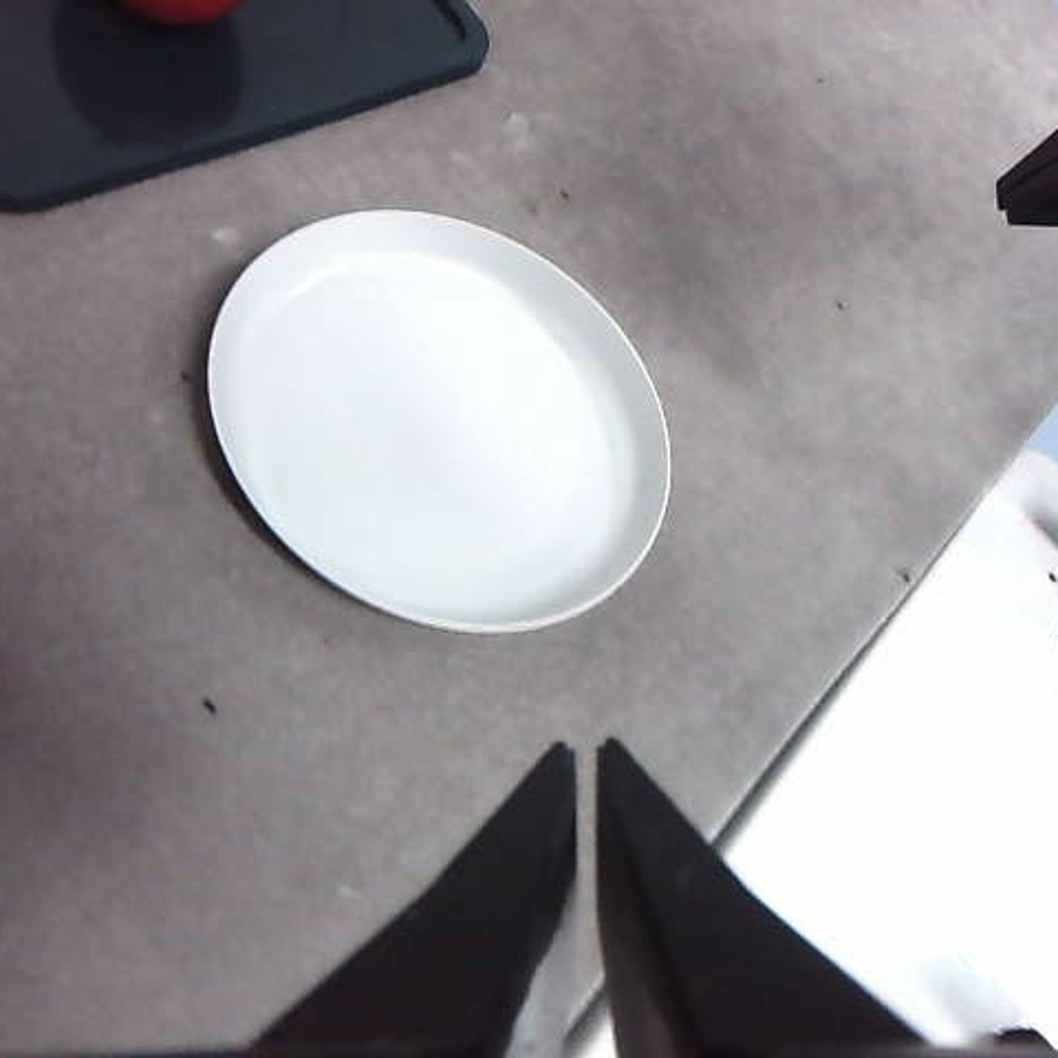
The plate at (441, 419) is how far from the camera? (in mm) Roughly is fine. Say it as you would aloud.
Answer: four hundred seven millimetres
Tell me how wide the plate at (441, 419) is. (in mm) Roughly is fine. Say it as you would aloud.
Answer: one hundred ninety millimetres
